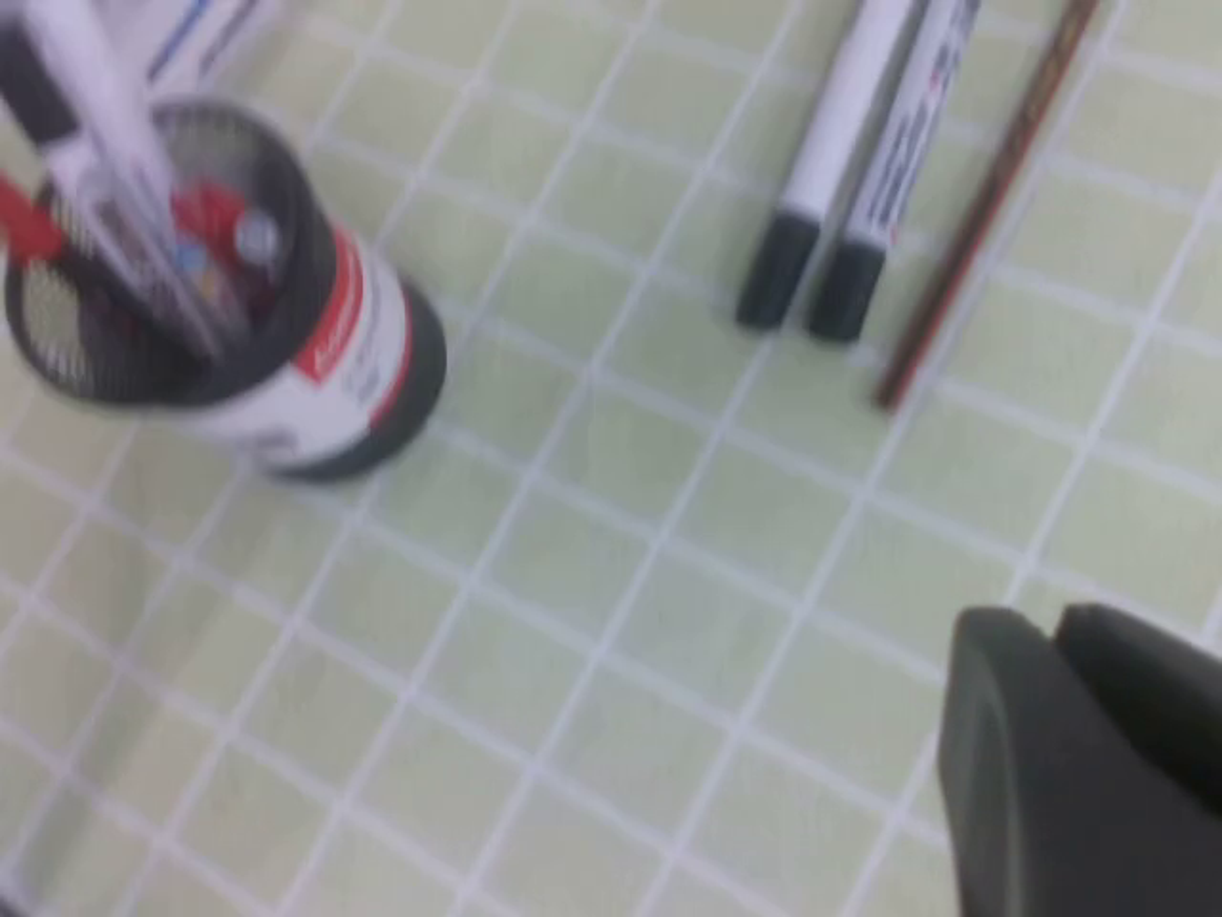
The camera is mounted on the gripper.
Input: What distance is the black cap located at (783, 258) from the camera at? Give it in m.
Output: about 0.356 m
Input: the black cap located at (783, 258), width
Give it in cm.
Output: about 1.5 cm
